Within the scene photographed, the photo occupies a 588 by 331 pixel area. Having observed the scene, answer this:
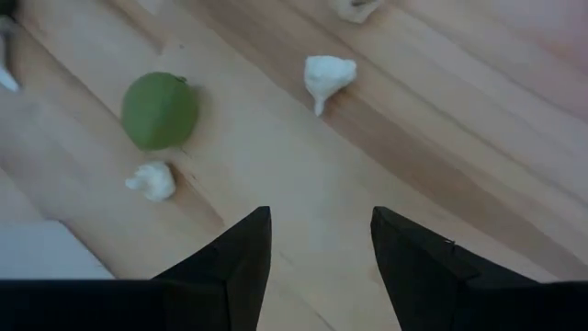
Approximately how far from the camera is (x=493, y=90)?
181 millimetres

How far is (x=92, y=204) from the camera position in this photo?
0.282 m

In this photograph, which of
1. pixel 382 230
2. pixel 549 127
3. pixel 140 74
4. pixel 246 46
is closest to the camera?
pixel 382 230

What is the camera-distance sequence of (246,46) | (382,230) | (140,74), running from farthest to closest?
(140,74) > (246,46) > (382,230)

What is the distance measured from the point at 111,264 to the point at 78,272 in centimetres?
2.6

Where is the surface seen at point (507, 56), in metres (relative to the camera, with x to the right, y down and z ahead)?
(0.127, -0.067, 0.178)

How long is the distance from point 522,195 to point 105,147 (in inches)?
13.01

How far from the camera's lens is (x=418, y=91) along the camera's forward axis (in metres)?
0.194

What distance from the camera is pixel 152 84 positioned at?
0.215 metres

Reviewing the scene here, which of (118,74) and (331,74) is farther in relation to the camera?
(118,74)

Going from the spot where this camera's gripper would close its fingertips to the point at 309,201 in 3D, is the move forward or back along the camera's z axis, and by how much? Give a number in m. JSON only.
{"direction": "forward", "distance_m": 0.108}

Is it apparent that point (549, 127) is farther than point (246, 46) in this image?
No

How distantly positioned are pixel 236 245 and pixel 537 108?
7.62 inches

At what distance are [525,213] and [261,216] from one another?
16.9cm

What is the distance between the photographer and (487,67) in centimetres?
18.2

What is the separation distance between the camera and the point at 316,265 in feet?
0.709

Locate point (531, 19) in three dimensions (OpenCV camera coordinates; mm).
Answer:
(138, -87, 175)

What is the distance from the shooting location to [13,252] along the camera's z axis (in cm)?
23.4

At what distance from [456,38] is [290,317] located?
8.79 inches

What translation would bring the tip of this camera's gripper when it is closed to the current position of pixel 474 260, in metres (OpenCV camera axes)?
(0.029, 0.002, -0.043)

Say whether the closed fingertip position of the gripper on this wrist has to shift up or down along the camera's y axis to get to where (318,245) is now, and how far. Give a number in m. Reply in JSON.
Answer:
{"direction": "down", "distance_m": 0.037}

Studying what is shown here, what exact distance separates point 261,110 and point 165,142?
77mm

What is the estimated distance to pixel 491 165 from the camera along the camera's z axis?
0.597ft

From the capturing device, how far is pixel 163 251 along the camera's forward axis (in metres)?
0.257

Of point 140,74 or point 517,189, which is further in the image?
point 140,74

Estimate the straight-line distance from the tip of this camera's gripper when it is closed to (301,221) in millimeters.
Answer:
112

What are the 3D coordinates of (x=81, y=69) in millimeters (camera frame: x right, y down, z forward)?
(-207, -94, 283)
